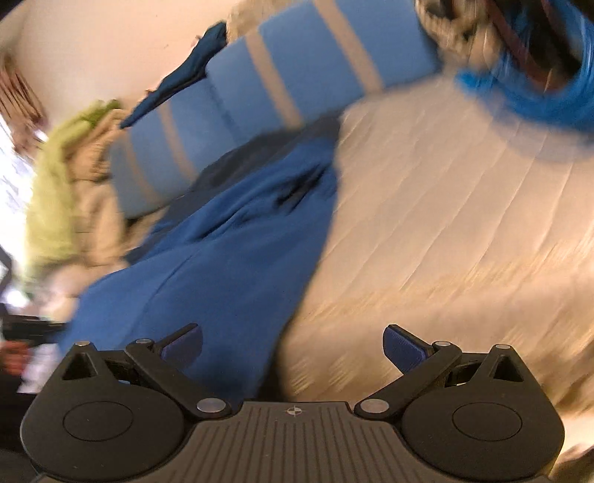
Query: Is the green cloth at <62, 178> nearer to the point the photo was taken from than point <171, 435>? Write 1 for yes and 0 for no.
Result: 0
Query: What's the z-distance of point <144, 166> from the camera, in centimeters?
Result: 83.5 centimeters
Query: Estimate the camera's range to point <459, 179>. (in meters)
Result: 0.250 meters
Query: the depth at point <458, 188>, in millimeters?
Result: 244 millimeters
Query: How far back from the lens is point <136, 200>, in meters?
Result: 0.908 meters
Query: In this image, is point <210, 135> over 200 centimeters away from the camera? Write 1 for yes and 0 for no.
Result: 0
